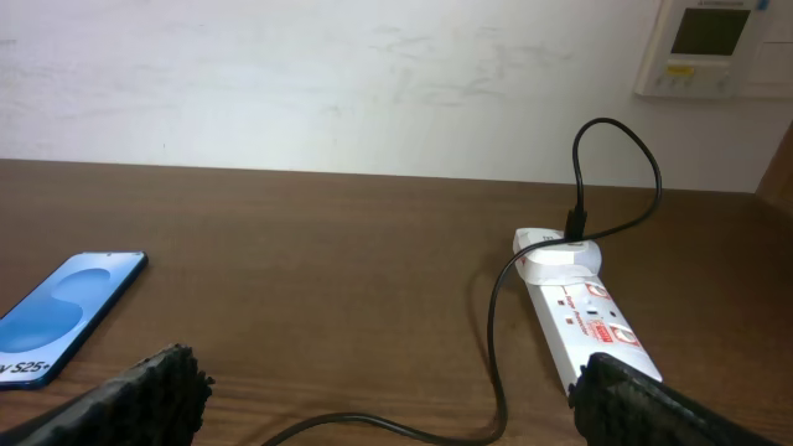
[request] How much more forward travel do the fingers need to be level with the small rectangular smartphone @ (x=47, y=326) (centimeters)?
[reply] approximately 17.9 cm
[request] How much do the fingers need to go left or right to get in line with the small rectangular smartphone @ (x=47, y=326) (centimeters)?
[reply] 27.6 cm left
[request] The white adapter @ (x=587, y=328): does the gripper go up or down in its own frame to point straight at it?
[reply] down
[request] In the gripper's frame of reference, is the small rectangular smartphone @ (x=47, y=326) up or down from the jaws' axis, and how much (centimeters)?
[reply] 13.6 cm down
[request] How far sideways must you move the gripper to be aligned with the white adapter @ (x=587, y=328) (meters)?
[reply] 0.151 m right
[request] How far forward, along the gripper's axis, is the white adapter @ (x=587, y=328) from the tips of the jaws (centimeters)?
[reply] approximately 17.9 cm
